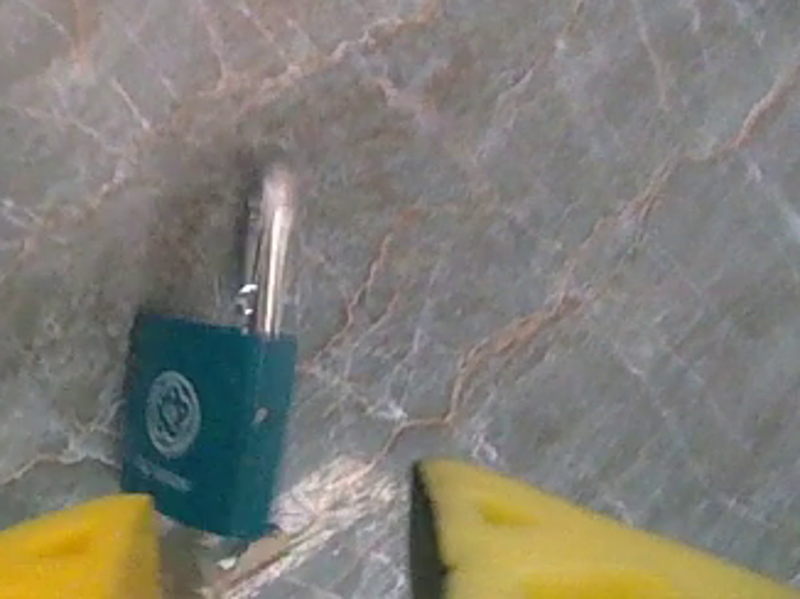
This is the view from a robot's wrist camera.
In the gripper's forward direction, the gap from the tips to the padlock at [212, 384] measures 3.0cm.
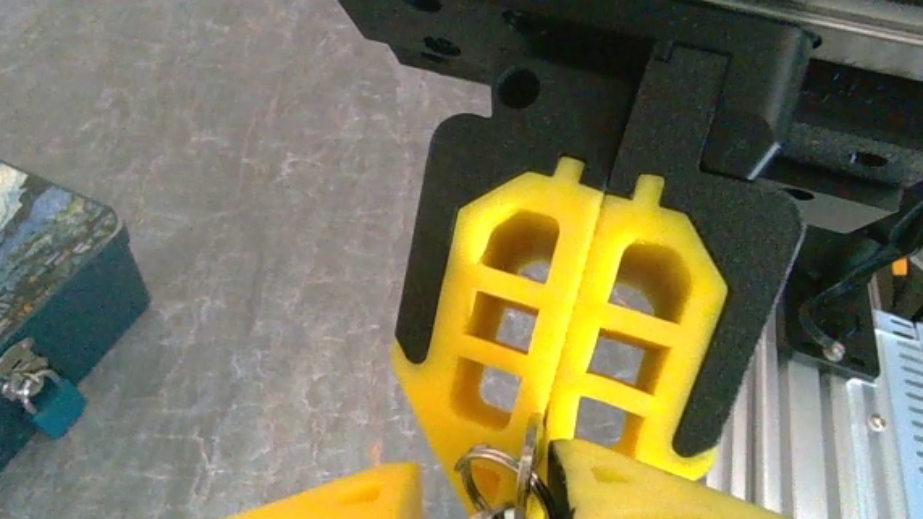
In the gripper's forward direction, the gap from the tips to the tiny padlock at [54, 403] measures 18.0cm.
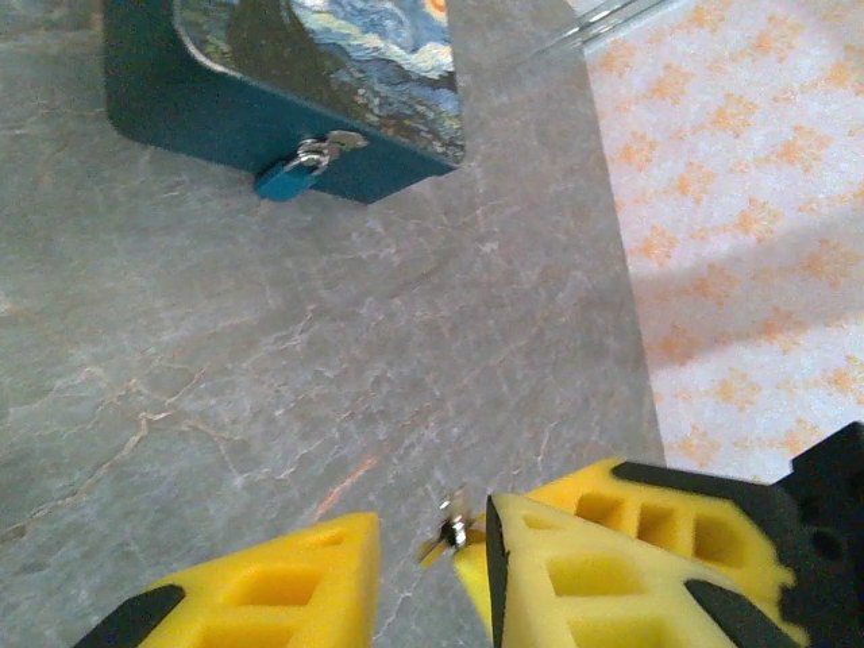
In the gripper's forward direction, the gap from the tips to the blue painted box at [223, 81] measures 15.2cm.
